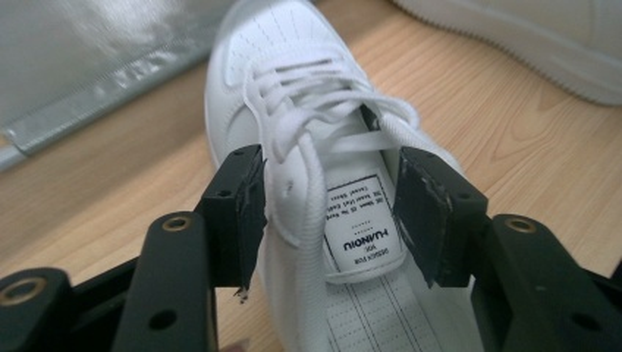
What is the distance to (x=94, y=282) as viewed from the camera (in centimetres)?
6.8

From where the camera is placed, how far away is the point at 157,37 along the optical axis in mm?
254

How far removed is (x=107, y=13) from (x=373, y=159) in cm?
25.7

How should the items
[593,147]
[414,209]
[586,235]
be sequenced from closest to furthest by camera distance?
[414,209], [586,235], [593,147]

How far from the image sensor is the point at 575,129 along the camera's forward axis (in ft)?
0.847

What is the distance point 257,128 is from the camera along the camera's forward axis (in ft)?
0.479

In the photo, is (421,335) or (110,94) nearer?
(421,335)

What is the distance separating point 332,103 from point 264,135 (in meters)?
0.032

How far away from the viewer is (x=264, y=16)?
0.638 ft

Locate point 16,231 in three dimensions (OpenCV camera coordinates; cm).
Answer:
(-17.2, 3.2, 18.5)

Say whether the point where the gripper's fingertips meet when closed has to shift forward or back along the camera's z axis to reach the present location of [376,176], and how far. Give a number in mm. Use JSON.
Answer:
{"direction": "forward", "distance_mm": 43}

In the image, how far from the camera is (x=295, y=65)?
16.1 centimetres

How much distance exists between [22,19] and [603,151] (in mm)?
470

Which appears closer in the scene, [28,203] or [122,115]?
[28,203]

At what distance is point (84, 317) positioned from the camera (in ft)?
0.209

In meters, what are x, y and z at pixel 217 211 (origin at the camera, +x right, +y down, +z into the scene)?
(-0.023, 0.009, 0.078)

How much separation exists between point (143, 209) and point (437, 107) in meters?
0.226

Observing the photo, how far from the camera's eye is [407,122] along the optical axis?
11.3 centimetres

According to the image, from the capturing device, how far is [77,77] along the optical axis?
23.1 centimetres

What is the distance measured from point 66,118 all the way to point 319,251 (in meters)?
0.216

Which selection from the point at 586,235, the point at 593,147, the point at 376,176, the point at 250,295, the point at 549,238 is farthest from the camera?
the point at 593,147

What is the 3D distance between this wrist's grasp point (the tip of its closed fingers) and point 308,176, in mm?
9

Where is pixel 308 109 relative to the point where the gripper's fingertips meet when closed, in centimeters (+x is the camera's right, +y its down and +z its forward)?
(-0.6, -2.3, 2.2)

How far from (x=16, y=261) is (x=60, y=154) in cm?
6.9

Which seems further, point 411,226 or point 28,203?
point 28,203

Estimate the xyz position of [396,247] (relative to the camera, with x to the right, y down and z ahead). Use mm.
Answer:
(40, 33, 147)

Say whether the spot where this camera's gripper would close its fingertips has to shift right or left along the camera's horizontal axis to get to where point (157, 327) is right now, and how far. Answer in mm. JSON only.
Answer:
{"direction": "left", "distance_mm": 30}
